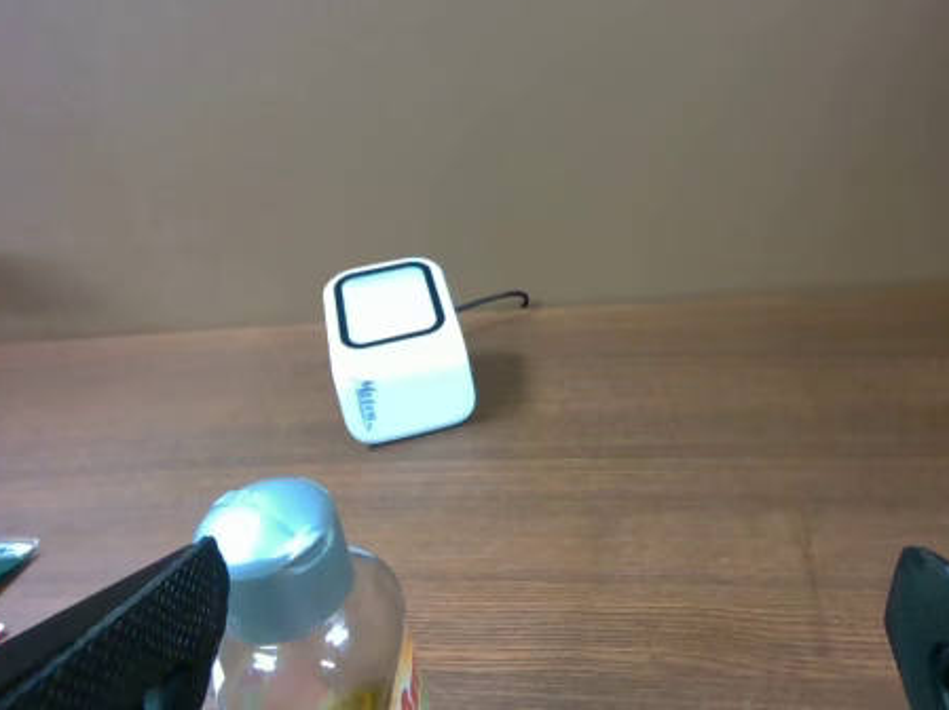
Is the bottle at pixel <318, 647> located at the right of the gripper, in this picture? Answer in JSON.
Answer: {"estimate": false}
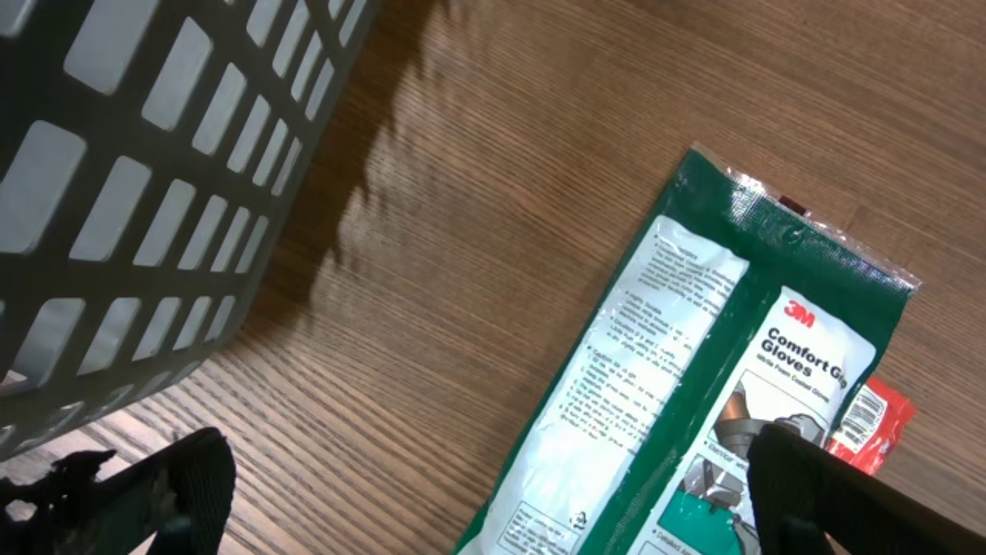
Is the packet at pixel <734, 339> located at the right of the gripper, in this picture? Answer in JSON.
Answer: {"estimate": true}
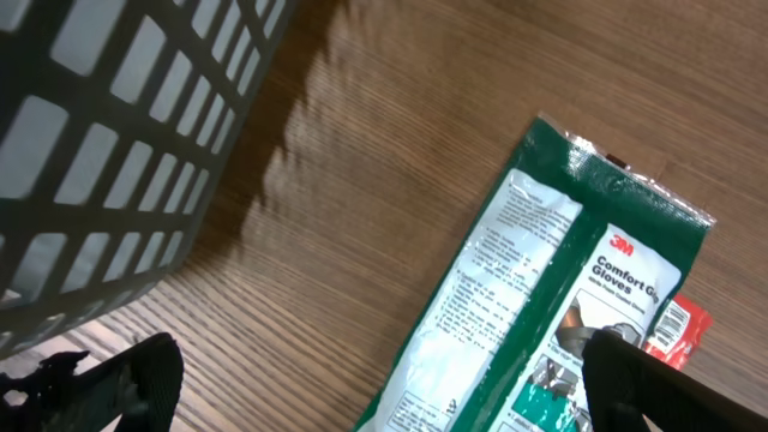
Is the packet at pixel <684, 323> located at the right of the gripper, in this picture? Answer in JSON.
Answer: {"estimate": true}
